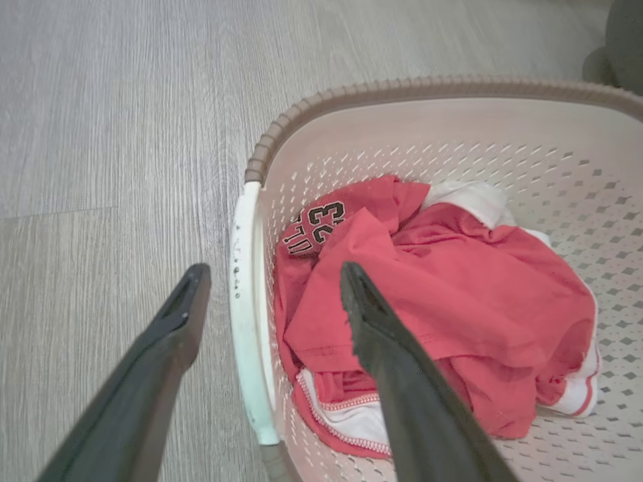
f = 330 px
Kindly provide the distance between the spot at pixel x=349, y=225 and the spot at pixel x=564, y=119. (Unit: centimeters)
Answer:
roughly 16.5 centimeters
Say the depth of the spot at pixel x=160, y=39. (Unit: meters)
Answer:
roughly 0.374 meters
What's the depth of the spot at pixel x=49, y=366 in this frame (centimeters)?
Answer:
roughly 25.3 centimeters
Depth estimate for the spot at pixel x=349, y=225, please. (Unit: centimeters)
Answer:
roughly 25.0 centimeters
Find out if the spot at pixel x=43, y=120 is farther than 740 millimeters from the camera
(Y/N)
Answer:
N
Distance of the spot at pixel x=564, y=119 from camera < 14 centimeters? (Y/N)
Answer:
N
